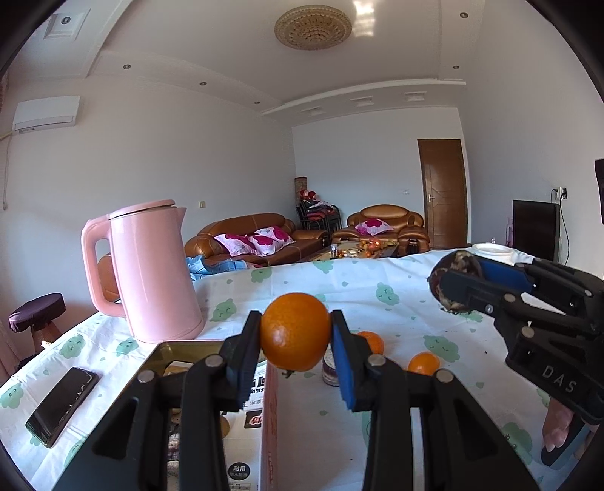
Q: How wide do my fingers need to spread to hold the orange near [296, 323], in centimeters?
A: I'd estimate 3 centimeters.
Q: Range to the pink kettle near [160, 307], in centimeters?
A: Estimated at 31 centimeters.
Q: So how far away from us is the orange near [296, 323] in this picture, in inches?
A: 4 inches from the camera.
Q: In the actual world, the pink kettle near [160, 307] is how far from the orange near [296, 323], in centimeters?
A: approx 30 centimeters
